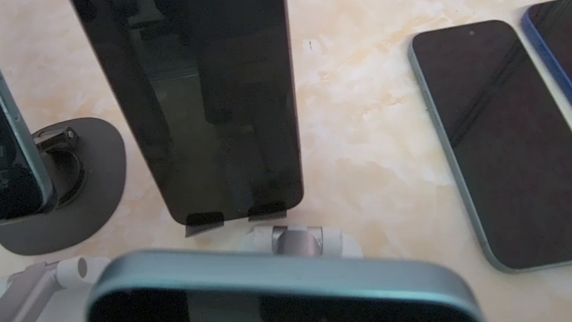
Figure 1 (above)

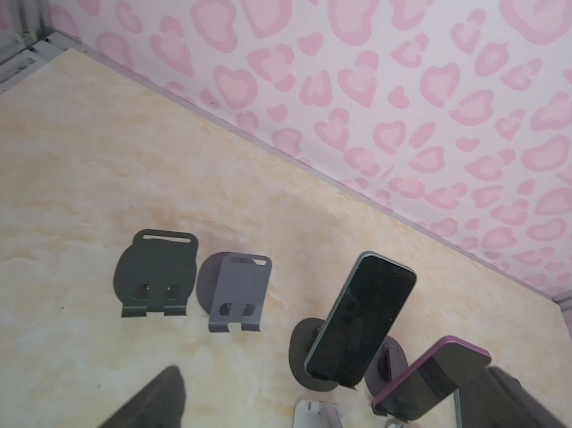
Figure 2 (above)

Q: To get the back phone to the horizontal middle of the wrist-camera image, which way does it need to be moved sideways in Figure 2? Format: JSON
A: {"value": "left"}
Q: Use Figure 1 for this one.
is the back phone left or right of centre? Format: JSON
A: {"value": "right"}
